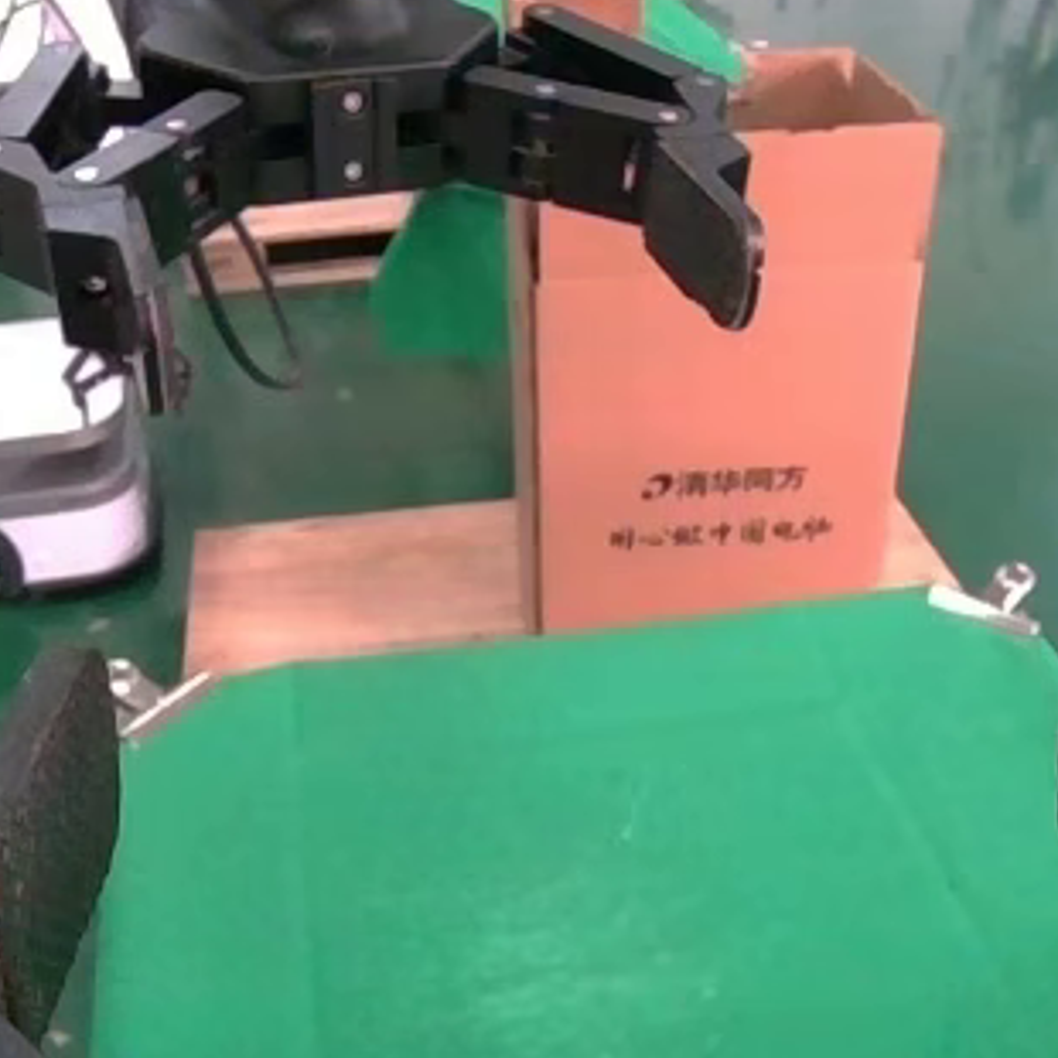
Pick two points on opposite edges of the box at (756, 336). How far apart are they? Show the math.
Actual size ≈ 38.3 cm
Edge pixels: (521, 345), (914, 331)
Size in the image = sqrt((914 - 521)^2 + (345 - 331)^2) = 393 px
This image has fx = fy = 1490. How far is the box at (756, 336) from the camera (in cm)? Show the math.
Depth = focal length * actual size / size in the image = 1490 * 38.3 / 393 = 145.2 cm
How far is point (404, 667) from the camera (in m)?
0.93
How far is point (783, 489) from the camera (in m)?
1.54
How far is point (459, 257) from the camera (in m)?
2.10
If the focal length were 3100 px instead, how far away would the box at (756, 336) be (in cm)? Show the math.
Depth = focal length * actual size / size in the image = 3100 * 38.3 / 393 = 302.1 cm
